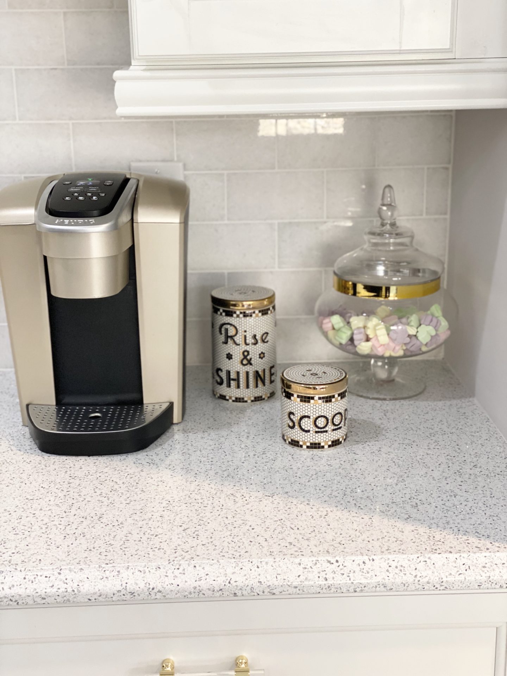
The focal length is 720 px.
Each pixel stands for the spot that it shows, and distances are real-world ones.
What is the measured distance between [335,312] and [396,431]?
0.22 meters

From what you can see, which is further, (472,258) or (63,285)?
(472,258)

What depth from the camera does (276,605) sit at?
79 cm

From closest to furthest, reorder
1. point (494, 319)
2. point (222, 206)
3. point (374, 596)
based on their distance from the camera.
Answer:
point (374, 596) → point (494, 319) → point (222, 206)

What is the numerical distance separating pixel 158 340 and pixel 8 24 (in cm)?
61

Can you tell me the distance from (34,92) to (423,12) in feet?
2.20

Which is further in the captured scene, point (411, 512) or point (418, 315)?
point (418, 315)

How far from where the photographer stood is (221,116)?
49.8 inches

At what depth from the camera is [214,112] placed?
3.18ft

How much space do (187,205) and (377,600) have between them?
0.60 metres

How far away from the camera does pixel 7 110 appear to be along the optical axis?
1238 millimetres

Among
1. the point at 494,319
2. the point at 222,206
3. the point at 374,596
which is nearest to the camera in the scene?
the point at 374,596

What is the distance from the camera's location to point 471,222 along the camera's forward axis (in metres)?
1.19

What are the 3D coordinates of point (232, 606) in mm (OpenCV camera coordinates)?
(-23, 292, 784)

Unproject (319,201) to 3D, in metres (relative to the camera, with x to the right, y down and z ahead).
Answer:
(0.12, -0.25, 1.30)

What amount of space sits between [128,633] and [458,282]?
81cm

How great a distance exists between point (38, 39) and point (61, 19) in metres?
0.05

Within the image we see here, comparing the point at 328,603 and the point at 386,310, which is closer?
the point at 328,603

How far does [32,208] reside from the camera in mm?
987

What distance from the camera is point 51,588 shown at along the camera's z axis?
2.46 feet

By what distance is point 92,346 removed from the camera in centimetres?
106

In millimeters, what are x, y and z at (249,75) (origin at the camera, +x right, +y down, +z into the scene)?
(-5, -344, 947)

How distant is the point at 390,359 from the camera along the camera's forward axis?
3.99ft
